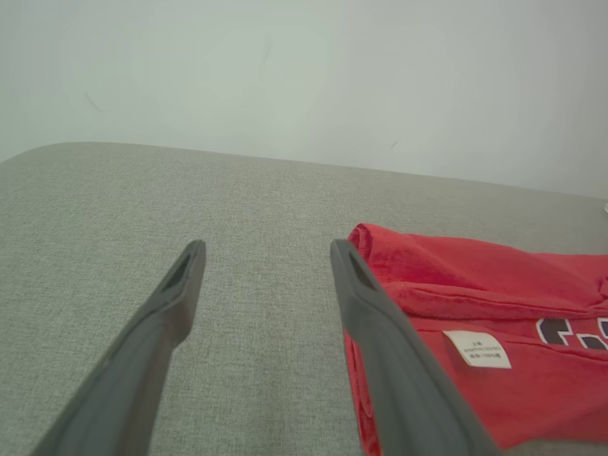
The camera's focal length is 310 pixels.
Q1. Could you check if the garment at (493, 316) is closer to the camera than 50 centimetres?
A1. yes

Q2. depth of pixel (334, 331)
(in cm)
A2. around 20.5 centimetres

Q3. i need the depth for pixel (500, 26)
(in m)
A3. around 0.556 metres

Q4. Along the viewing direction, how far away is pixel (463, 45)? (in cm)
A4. around 56.6 centimetres

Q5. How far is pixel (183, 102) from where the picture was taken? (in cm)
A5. around 54.8 centimetres

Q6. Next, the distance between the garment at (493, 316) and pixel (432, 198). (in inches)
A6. around 7.8 inches

